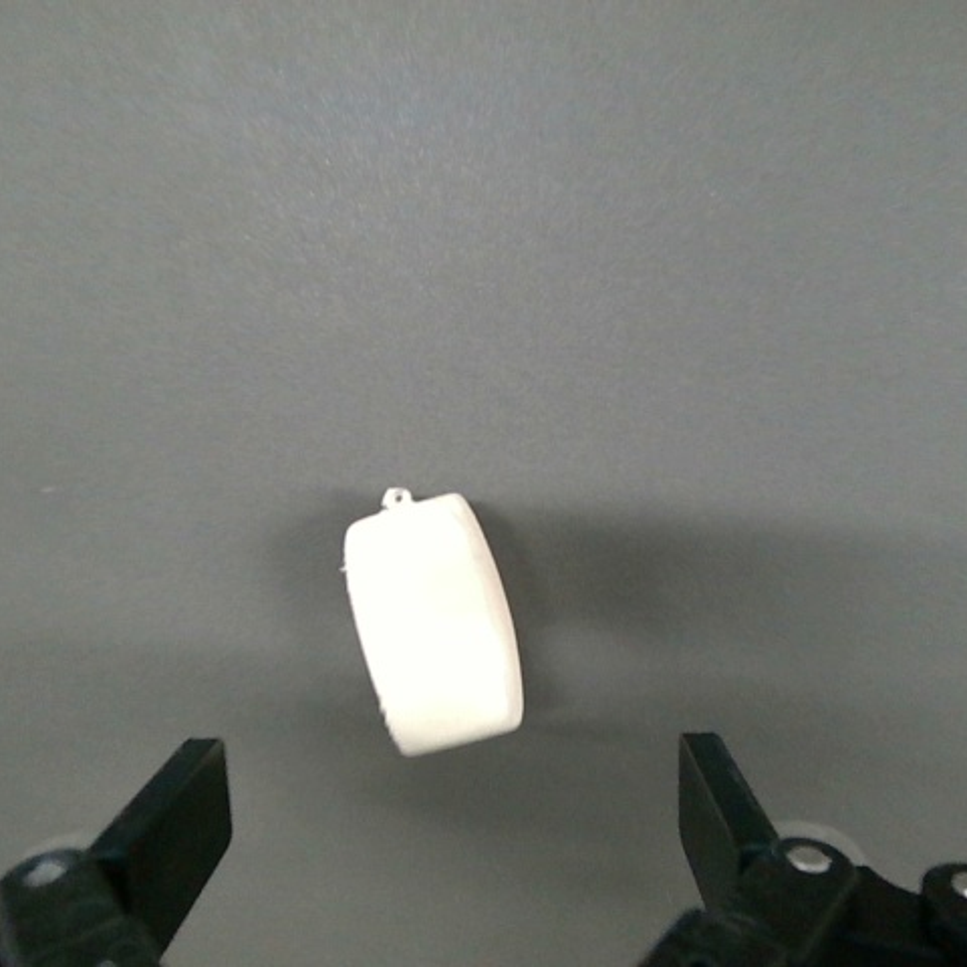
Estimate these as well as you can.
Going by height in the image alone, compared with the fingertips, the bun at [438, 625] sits higher.
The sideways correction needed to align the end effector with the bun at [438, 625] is 6 mm to the left.
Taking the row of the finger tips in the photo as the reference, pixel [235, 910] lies below it.
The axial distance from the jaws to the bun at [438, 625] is 24 mm.
